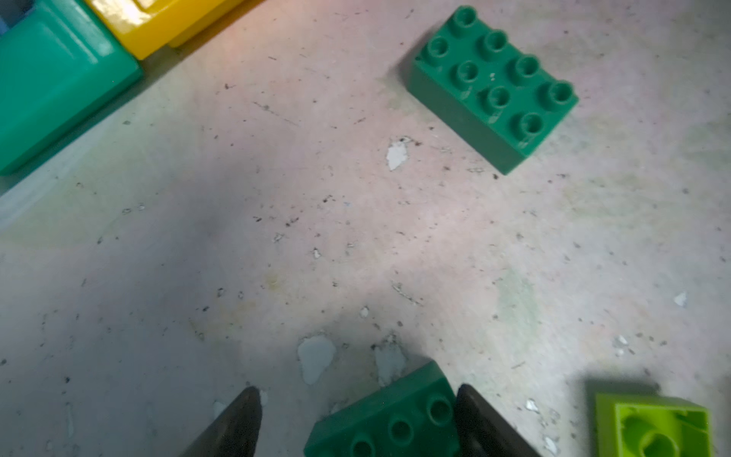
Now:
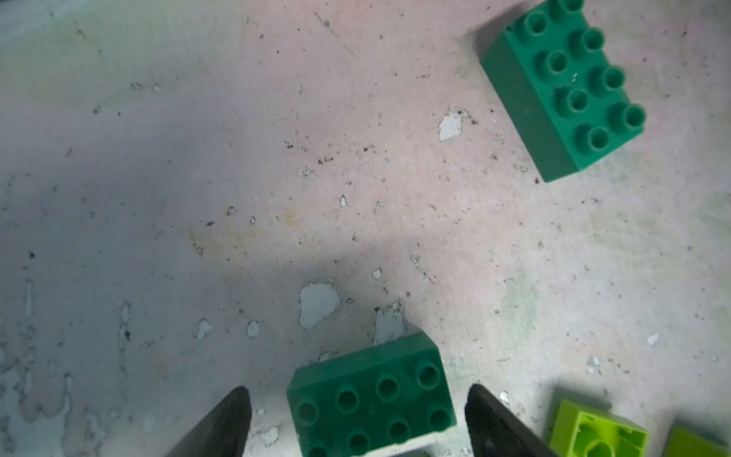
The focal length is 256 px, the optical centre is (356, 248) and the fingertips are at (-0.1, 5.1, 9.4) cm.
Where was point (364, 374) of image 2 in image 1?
[376, 419]
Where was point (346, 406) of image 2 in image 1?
[363, 455]
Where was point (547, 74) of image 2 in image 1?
[464, 84]
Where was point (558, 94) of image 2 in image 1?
[481, 96]
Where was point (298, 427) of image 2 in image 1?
out of view
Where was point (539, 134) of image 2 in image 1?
[479, 135]
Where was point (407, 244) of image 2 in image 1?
[386, 275]
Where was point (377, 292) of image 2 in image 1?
[369, 330]
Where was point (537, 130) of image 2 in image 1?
[477, 132]
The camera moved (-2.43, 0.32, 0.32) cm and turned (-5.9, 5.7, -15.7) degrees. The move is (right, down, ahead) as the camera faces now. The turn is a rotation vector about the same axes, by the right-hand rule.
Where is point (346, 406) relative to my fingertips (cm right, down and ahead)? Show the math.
Same point in image 1: (363, 455)
Lens distortion: small
With the camera's turn undone = (363, 455) rotated by (5.9, -5.7, 15.7) degrees = (289, 408)
Disparity in x = 289 - 346 = -57 px
Pixels from centre = 289 - 356 = -67 px
Depth = (focal length * move right - pixels from centre * move ahead) / disparity = (256 * (-2.43) - (-67) * 0.32) / (-57) = (-622.08 - (-21.44)) / (-57) = -600.64 / (-57) = 10.5 cm
Right of the camera ~ -0.4 cm
Down from the camera ~ 6.0 cm
From the fingertips = (right, down, depth) - fingertips = (-0.4, 6.0, 10.5) - (-0.1, 5.1, 9.4) = (-0.3, 0.9, 1.1) cm
Would the fingertips close on that exact spot? maybe
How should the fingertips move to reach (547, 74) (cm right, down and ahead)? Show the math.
Same point in image 1: (464, 84)
Lens distortion: small
With the camera's turn undone = (464, 84) rotated by (5.9, -5.7, 15.7) degrees = (486, 87)
Disparity in x = 486 - 547 = -61 px
Pixels from centre = 486 - 356 = 130 px
Depth = (focal length * move right - pixels from centre * move ahead) / disparity = (256 * (-2.43) - 130 * 0.32) / (-61) = (-622.08 - 41.6) / (-61) = -663.68 / (-61) = 10.9 cm
Right of the camera ~ 8.1 cm
Down from the camera ~ -6.9 cm
From the fingertips = (right, down, depth) - fingertips = (8.1, -6.9, 10.9) - (-0.1, 5.1, 9.4) = (8.2, -12.0, 1.5) cm
Would the fingertips close on that exact spot? no
